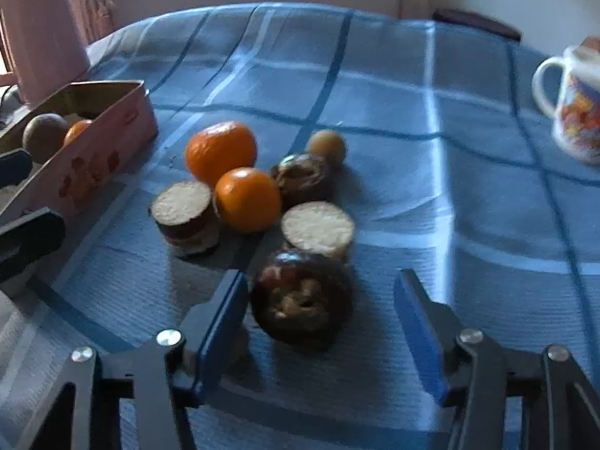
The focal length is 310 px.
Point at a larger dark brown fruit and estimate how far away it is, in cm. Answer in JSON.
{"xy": [301, 292], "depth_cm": 10.8}
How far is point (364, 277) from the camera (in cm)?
15.0
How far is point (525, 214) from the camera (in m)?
0.181
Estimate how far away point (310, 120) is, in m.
0.256
